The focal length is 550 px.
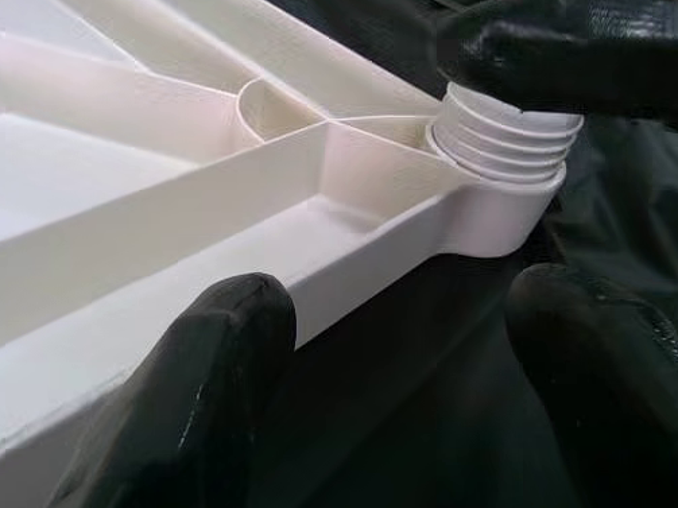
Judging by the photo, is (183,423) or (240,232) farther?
(240,232)

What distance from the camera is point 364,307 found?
7.01 inches

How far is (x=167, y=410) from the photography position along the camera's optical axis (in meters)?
0.061

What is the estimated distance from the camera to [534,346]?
0.089 meters

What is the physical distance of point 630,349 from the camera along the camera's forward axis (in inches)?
2.64

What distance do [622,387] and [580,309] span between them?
15 millimetres

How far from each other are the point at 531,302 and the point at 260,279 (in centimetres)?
4.6

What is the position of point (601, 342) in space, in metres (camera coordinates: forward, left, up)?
(0.071, -0.035, -0.012)

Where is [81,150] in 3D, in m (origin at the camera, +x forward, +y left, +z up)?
(0.194, 0.091, 0.037)

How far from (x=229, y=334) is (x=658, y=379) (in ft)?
0.174

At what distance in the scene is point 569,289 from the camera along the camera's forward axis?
0.083 meters

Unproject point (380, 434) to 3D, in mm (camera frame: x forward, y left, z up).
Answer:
(146, -11, -49)

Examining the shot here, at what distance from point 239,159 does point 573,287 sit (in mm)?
109

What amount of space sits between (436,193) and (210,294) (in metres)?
0.116

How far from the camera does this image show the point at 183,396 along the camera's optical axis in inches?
2.48

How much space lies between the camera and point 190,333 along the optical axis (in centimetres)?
7.2

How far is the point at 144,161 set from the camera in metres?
0.196

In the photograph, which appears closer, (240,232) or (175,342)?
(175,342)

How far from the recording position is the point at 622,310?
0.073 metres
